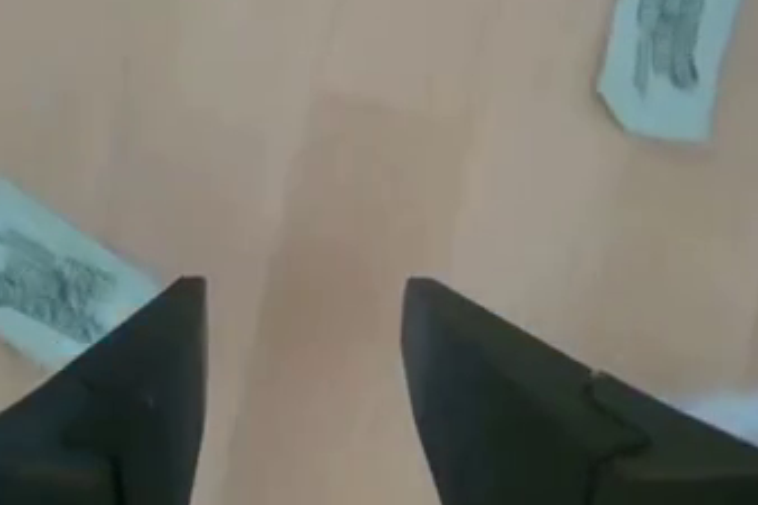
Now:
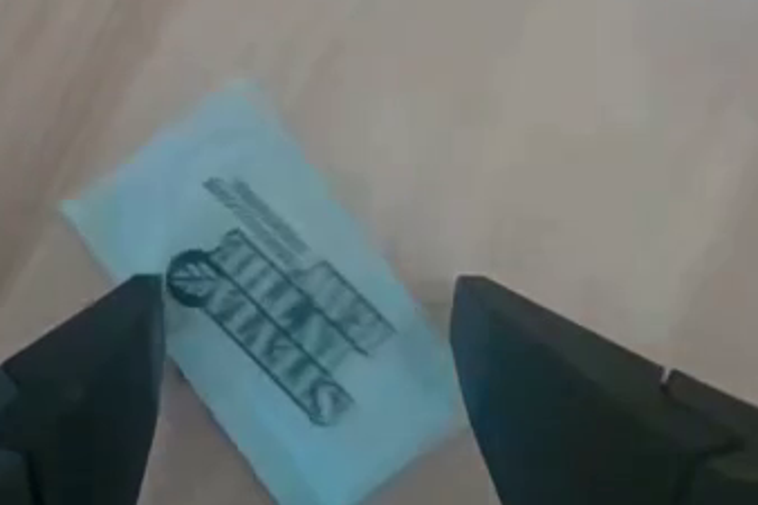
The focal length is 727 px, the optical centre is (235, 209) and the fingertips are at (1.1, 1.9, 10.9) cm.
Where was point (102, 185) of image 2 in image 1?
out of view
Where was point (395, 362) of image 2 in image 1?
[123, 300]
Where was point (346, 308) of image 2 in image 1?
[87, 280]
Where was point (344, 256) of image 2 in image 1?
[76, 251]
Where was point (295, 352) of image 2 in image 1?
[68, 313]
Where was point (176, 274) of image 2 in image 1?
out of view
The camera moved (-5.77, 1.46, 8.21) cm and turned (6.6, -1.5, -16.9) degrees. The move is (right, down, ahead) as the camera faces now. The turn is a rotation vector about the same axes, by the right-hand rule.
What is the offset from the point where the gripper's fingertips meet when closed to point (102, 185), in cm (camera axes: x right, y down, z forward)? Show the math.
Match in image 1: out of view, so can't triangulate
Depth ≈ 10.8 cm
Right of the camera = (x - centre x) × depth / focal length = (102 - 235) × 10.8 / 727 = -2.0 cm
Down from the camera = (y - centre y) × depth / focal length = (185 - 209) × 10.8 / 727 = -0.4 cm
Offset = (right, down, depth) - fingertips = (-2.0, -0.4, 10.8) - (1.1, 1.9, 10.9) = (-3.1, -2.3, -0.1) cm
Between the fingers? no
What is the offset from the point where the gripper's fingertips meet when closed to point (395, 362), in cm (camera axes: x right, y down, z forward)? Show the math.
Match in image 1: (123, 300)
Lens distortion: small
With the camera's turn undone = (123, 300) rotated by (-6.6, 1.5, 16.9) degrees = (106, 350)
Parallax in x = 106 - 395 = -289 px
Pixels from centre = 106 - 235 = -129 px
Depth = (focal length × move right - pixels from centre × move ahead) / parallax = (727 × (-5.77) - (-129) × 8.21) / (-289) = (-4194.79 - (-1059.09)) / (-289) = -3135.7 / (-289) = 10.9 cm
Right of the camera = (x - centre x) × depth / focal length = (395 - 235) × 10.9 / 727 = 2.4 cm
Down from the camera = (y - centre y) × depth / focal length = (362 - 209) × 10.9 / 727 = 2.3 cm
Offset = (right, down, depth) - fingertips = (2.4, 2.3, 10.9) - (1.1, 1.9, 10.9) = (1.3, 0.4, 0.0) cm
Between the fingers? yes
